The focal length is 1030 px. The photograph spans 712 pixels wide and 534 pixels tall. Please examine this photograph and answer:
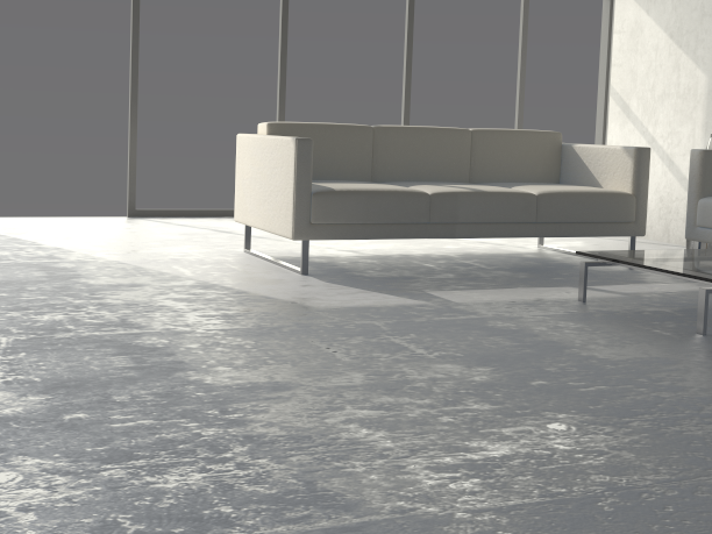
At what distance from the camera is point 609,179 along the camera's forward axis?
5303mm

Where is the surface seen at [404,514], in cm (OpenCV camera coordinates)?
(8, 42, 178)

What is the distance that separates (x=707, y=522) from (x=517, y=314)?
192 centimetres

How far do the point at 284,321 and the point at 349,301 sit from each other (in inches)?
19.1

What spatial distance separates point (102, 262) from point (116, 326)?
144 cm

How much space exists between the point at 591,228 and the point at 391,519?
3518 millimetres

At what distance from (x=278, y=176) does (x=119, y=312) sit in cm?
132

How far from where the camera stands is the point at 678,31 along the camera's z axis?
6272 mm

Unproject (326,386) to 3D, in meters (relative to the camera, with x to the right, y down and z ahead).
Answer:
(-0.08, 0.30, 2.60)

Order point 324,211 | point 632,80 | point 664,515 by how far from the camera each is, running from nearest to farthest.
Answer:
point 664,515
point 324,211
point 632,80

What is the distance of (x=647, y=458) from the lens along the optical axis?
2.16 m

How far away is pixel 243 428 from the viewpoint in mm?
2219

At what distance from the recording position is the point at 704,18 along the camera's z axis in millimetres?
6079

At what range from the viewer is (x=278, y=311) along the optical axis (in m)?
3.59

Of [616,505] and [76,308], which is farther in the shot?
[76,308]

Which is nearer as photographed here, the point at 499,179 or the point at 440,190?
the point at 440,190

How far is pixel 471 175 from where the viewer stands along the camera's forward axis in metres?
5.43

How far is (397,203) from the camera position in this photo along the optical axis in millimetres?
4574

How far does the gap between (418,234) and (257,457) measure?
107 inches

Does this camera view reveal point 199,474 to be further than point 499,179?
No

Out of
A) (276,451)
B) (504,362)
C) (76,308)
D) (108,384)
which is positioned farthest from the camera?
(76,308)

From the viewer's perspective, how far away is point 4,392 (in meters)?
2.40

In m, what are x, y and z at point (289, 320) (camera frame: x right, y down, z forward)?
(-0.22, 0.18, 3.43)
